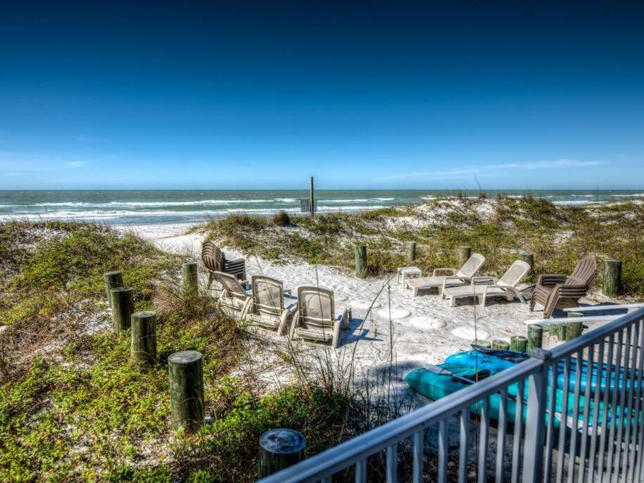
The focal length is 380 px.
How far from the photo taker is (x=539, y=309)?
7373 mm

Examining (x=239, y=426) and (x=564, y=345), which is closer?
(x=564, y=345)

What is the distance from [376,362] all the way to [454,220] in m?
14.8

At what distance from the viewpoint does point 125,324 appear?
215 inches

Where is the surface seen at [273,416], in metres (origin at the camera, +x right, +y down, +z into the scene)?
(-0.42, 1.54, 3.32)

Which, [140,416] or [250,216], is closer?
[140,416]

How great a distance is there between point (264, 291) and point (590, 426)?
167 inches

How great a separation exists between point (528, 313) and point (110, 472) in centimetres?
701

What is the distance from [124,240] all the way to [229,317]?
23.5 feet

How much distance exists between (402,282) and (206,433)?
6.52 meters

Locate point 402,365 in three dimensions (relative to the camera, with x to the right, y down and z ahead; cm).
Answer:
(101, 155, 478)

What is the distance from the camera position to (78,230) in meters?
11.5

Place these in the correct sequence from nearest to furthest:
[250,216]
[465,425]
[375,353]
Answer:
[465,425], [375,353], [250,216]

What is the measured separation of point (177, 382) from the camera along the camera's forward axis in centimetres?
330

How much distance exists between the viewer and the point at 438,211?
19.1 metres

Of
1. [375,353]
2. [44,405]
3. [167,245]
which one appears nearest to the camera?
[44,405]

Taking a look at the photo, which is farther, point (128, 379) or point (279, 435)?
point (128, 379)

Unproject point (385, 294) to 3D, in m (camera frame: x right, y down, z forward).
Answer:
(1.39, 1.16, 8.33)

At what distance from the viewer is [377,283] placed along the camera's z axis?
30.5ft

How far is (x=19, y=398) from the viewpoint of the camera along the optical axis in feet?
12.8

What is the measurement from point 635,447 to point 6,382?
5729 mm

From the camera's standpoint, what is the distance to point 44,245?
33.0 ft

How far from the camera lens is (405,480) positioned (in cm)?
279
